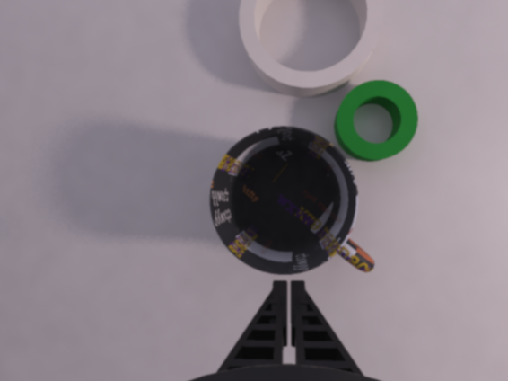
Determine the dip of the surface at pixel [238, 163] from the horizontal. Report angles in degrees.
86°
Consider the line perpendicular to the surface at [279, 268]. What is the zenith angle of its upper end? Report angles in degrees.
86°
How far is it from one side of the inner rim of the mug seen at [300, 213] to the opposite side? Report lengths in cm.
7.8 cm
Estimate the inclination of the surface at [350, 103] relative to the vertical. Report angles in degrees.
90°
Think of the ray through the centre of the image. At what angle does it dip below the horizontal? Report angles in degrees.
81°
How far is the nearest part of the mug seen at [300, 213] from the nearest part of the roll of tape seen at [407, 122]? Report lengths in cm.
1.8 cm
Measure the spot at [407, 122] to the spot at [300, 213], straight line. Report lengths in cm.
9.8 cm
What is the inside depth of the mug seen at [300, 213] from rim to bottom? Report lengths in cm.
6.6 cm
